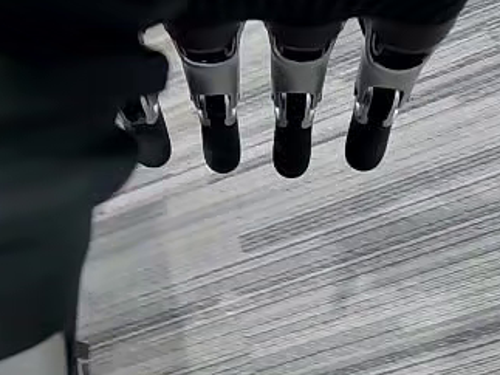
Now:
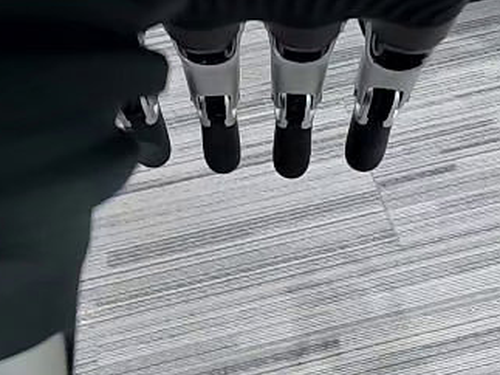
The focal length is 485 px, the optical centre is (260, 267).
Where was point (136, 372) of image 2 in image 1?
[293, 365]
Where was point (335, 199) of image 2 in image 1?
[494, 147]
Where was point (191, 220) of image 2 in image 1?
[325, 192]
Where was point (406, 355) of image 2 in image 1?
out of view
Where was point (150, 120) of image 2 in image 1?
on the gripper
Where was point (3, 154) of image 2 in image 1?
on the gripper
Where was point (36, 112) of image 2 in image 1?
on the gripper
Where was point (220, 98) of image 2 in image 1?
on the gripper
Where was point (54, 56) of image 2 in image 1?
on the gripper
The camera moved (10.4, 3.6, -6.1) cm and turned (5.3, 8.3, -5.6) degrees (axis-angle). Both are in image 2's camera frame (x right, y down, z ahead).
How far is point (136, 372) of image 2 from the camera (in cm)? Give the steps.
Match in image 1: (293, 365)
Lens distortion: small
With the camera's turn undone = (293, 365) rotated by (-5.3, -8.3, 5.6) degrees = (210, 412)
Parallax in x = 210 − 136 = 74 px
Pixels from centre = 210 − 260 = -50 px
Depth = (focal length × move right − pixels from centre × move ahead) ÷ parallax = (485 × 10.4 − (-50) × (-6.1)) ÷ 74 = (5044 − 305) ÷ 74 = 4739 ÷ 74 = 64.0 cm
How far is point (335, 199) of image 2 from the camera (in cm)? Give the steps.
Match in image 1: (494, 147)
Lens distortion: small
With the camera's turn undone = (494, 147) rotated by (-5.3, -8.3, 5.6) degrees = (417, 217)
Parallax in x = 417 − 335 = 82 px
Pixels from centre = 417 − 260 = 157 px
Depth = (focal length × move right − pixels from centre × move ahead) ÷ parallax = (485 × 10.4 − 157 × (-6.1)) ÷ 82 = (5044 − (-957.7)) ÷ 82 = 6001.7 ÷ 82 = 73.2 cm
